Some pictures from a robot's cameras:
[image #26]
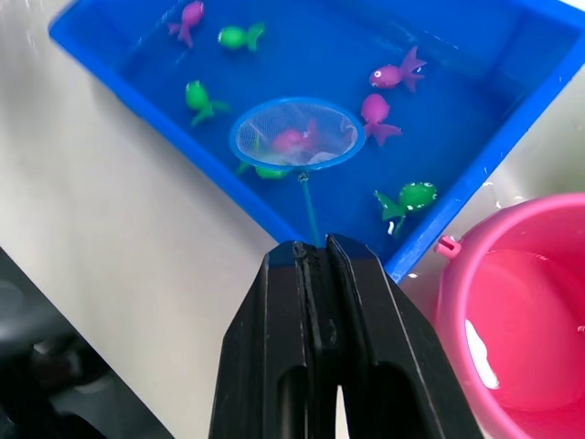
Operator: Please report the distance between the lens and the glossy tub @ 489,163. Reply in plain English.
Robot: Seen from the camera, the glossy tub @ 489,163 lies at a depth of 17.1 cm.
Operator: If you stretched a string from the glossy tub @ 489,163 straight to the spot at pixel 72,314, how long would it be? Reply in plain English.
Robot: The glossy tub @ 489,163 and the spot at pixel 72,314 sit about 30.4 cm from each other.
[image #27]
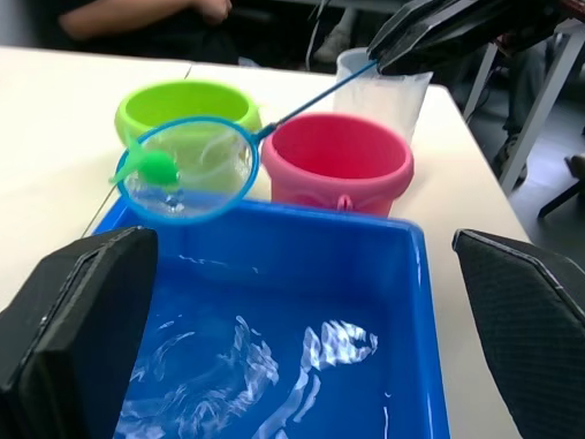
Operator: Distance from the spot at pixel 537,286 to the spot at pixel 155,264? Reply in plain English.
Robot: The straight-line distance between the spot at pixel 155,264 and the spot at pixel 537,286 is 7.6 cm.
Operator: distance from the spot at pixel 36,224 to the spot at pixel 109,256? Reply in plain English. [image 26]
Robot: Between the spot at pixel 36,224 and the spot at pixel 109,256, the distance is 7.9 cm.
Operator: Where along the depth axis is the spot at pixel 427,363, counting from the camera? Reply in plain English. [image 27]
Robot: From the look of it, the spot at pixel 427,363 is 19.3 cm from the camera.
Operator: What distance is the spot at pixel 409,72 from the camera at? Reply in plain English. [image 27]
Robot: From the lens, the spot at pixel 409,72 is about 22.9 cm away.
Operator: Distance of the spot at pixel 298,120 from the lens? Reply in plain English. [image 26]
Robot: In camera coordinates, the spot at pixel 298,120 has a depth of 21.4 cm.
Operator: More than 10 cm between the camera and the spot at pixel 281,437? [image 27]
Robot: Yes.
